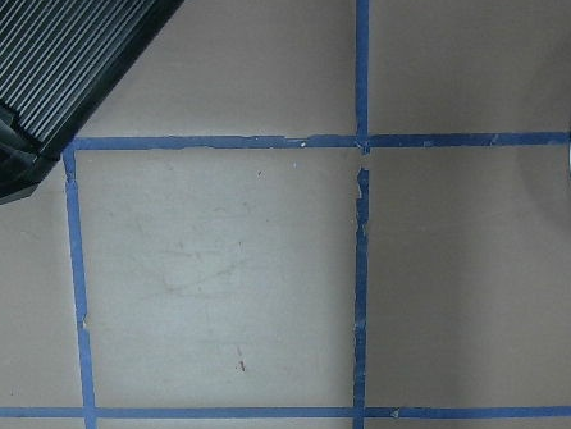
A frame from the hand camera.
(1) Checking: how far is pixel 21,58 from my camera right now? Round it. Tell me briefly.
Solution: The depth is 47 cm.
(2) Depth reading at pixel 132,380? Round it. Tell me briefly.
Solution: I'd estimate 52 cm.
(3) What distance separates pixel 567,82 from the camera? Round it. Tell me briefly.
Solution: Estimated at 47 cm.
